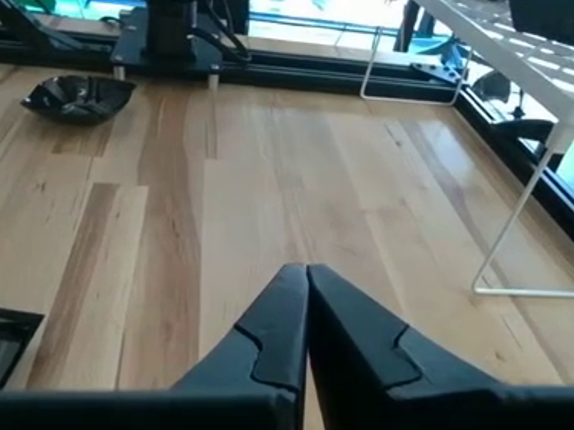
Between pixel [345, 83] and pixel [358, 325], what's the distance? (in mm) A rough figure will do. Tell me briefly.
The distance is about 570 millimeters.
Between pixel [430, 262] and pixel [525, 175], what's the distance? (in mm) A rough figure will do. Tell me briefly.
The distance is about 196 millimeters.
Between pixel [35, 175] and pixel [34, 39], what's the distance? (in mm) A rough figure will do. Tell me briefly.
The distance is about 230 millimeters.
